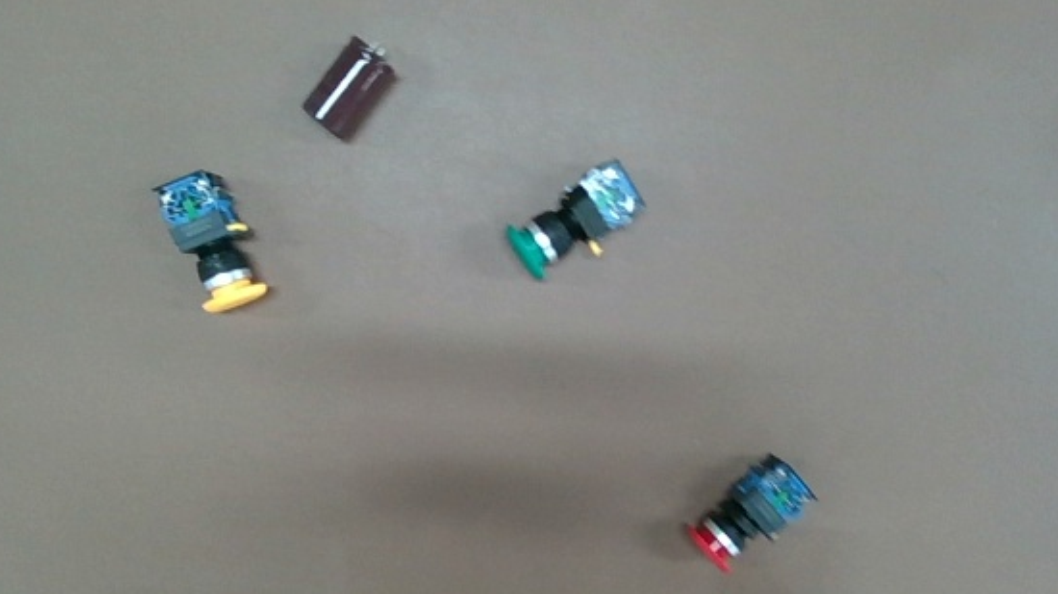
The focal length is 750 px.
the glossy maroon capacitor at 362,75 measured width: 30 mm
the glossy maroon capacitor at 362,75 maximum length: 53 mm
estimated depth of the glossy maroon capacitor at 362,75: 420 mm
